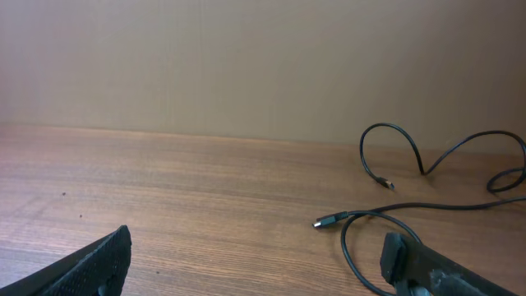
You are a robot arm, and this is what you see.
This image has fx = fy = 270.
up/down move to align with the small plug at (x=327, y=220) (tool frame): Down: 17.6 cm.
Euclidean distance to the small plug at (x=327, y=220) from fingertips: 30.1 cm.
